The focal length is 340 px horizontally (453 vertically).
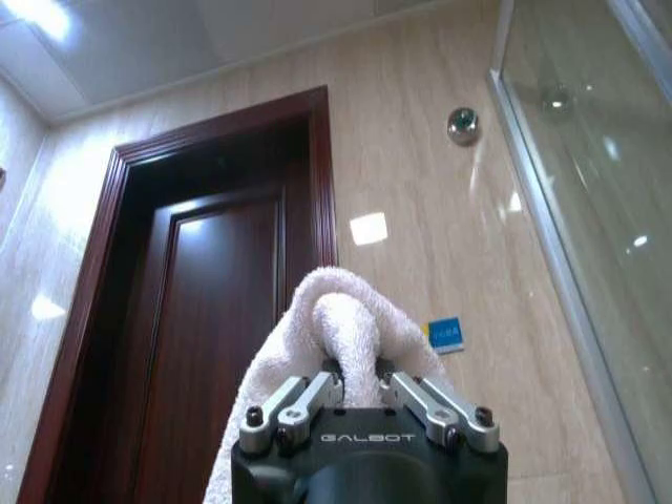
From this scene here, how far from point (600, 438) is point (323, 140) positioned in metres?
0.865

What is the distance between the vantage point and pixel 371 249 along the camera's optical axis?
2.922 ft

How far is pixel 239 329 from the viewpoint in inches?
38.71

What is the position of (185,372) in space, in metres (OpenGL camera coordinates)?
(-0.438, -0.247, -0.963)

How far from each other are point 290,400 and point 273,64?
129.3 centimetres

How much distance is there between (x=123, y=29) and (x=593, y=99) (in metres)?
1.445

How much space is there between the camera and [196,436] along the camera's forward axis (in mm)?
887

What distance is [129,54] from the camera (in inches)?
50.22

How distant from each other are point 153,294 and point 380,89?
2.909 ft

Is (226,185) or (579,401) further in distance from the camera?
(226,185)

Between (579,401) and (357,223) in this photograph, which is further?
(357,223)

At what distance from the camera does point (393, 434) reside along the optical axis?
13.1 cm

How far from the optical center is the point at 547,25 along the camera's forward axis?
0.739 m

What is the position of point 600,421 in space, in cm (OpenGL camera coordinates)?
(50.2, -23.8, -64.4)

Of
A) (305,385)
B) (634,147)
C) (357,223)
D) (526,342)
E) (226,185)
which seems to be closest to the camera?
(305,385)

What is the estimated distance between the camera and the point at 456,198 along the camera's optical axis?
0.897m

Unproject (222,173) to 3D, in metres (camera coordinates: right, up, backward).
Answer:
(-0.419, 0.223, -1.214)

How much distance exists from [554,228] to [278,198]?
2.612 feet

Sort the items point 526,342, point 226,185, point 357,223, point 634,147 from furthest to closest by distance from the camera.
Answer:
point 226,185 > point 357,223 > point 526,342 > point 634,147

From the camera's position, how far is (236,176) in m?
1.210

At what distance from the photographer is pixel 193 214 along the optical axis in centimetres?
119.3

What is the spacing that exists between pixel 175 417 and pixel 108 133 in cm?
92.8
